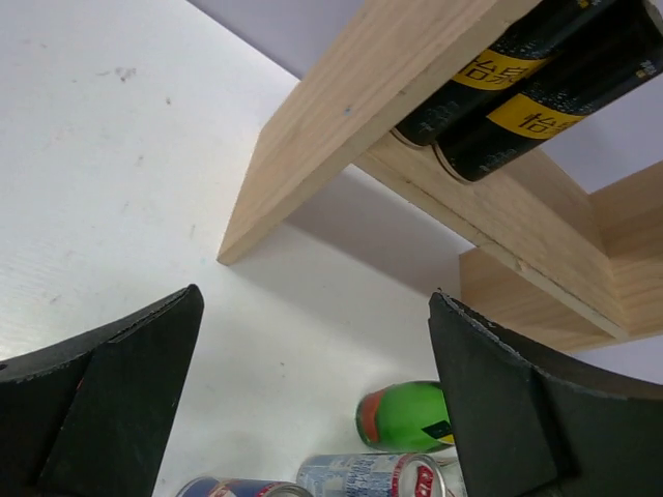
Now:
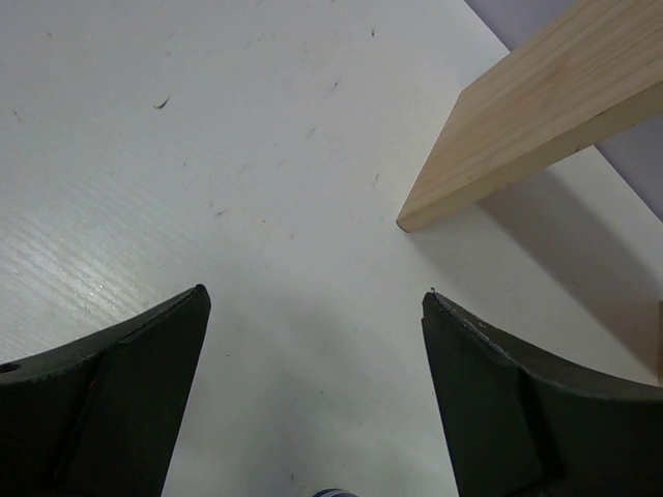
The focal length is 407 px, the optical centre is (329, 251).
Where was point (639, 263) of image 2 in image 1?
[439, 229]
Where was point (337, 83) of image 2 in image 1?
[141, 156]
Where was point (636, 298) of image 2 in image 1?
[439, 258]
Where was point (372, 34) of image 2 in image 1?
[168, 103]
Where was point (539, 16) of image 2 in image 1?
[315, 52]
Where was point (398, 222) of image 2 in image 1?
[218, 259]
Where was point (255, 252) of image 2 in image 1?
[94, 321]
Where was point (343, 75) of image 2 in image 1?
[146, 147]
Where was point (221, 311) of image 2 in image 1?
hidden
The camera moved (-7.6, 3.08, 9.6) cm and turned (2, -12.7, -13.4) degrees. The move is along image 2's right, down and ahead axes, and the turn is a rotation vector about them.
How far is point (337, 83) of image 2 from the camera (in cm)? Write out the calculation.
In image 1: (141, 156)
Lens distortion: small
With the camera's turn undone = (141, 156) rotated by (-2, 12.7, 13.4) degrees = (265, 149)
Parallax in x = 265 - 337 = -72 px
Pixels from centre = 265 - 329 = -64 px
Depth = (focal length * move right - pixels from centre * move ahead) / parallax = (407 * (-7.6) - (-64) * 9.6) / (-72) = (-3093.2 - (-614.4)) / (-72) = -2478.8 / (-72) = 34.4 cm
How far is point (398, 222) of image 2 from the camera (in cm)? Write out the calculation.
In image 1: (218, 259)
Lens distortion: small
With the camera's turn undone = (218, 259) rotated by (-2, 12.7, 13.4) degrees = (310, 258)
Parallax in x = 310 - 398 = -88 px
Pixels from centre = 310 - 329 = -19 px
Depth = (focal length * move right - pixels from centre * move ahead) / parallax = (407 * (-7.6) - (-19) * 9.6) / (-88) = (-3093.2 - (-182.4)) / (-88) = -2910.8 / (-88) = 33.1 cm
